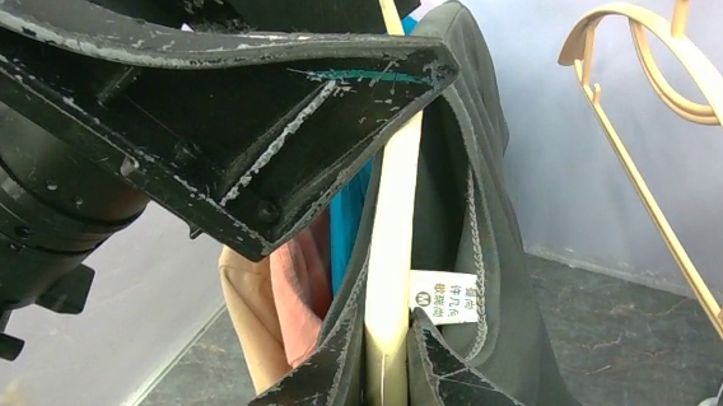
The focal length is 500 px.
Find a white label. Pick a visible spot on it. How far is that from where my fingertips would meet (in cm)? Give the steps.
Where the fingertips would meet: at (385, 322), depth ~ 14.9 cm
White label: at (444, 295), depth ~ 20.5 cm
Ahead = object depth - fingertip depth = 20.5 - 14.9 = 5.6 cm
Right of the fingertips ~ 2.4 cm
Down from the fingertips ~ -0.5 cm
Distance = sqrt(ahead**2 + right**2 + down**2) = sqrt(5.6**2 + 2.4**2 + (-0.5)**2) = 6.1 cm
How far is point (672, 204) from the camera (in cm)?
60.7
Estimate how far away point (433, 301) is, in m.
0.20
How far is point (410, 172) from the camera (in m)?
0.14
